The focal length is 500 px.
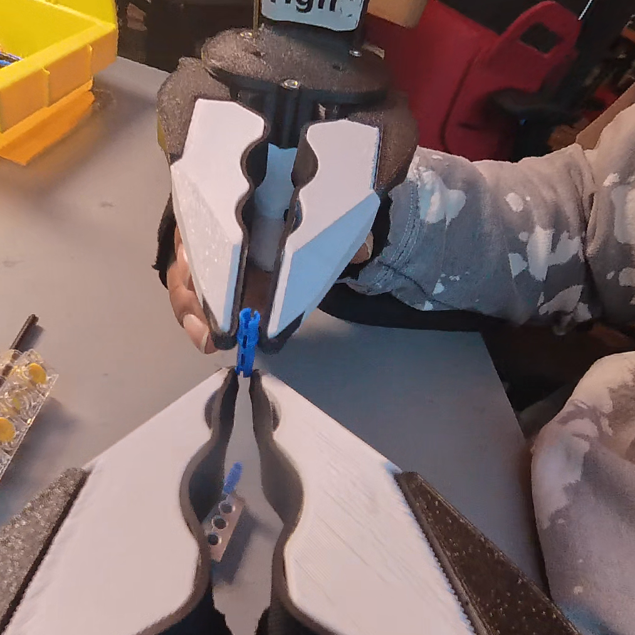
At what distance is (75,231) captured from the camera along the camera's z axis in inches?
12.76

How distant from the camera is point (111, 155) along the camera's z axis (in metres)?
0.42

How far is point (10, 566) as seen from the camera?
0.210 ft

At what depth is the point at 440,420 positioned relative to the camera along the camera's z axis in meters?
0.30

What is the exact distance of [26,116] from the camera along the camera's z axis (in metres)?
0.35

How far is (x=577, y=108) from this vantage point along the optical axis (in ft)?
4.10

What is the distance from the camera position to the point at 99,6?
468 mm

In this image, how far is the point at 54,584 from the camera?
62mm

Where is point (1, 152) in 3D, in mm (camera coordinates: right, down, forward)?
(-225, -110, 361)

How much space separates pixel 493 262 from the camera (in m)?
0.36
